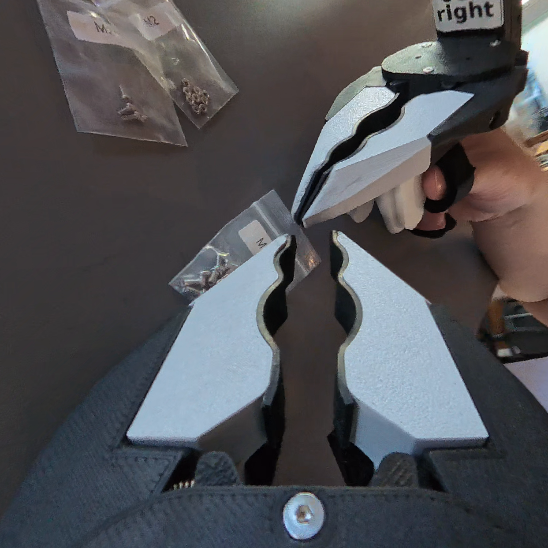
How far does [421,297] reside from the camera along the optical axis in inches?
3.66

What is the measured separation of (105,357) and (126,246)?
0.036 m

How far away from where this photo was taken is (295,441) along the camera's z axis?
0.146 meters

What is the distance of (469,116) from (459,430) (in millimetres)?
138

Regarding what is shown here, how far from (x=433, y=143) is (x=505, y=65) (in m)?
0.067

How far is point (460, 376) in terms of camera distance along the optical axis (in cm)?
7.1

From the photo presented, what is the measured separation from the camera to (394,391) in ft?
0.229

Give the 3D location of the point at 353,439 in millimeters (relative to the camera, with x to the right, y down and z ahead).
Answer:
(18, 36, 76)

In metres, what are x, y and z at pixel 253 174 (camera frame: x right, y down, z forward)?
(-0.008, -0.048, 0.173)

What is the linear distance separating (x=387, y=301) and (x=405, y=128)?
9.7 cm

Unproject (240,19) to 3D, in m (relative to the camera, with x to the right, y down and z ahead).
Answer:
(-0.017, -0.141, 0.199)

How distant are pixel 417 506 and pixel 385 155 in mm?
129

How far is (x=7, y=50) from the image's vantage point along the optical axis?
0.120 meters

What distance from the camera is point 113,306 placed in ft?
0.388

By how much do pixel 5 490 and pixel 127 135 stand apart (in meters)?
0.111

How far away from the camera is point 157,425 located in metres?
0.070

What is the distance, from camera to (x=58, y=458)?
6.7 centimetres

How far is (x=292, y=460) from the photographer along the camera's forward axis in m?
0.142
